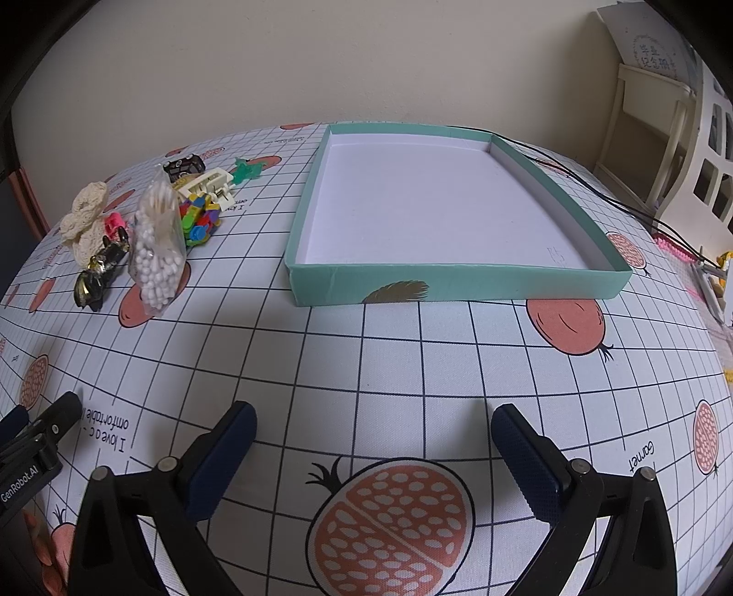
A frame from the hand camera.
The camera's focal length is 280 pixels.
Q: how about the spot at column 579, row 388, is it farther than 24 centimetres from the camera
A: no
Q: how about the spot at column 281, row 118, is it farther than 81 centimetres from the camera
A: no
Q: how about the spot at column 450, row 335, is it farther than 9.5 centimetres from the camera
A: yes
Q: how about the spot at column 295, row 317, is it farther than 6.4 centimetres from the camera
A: yes
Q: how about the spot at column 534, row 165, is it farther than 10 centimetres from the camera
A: yes
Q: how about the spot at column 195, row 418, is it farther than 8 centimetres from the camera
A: yes
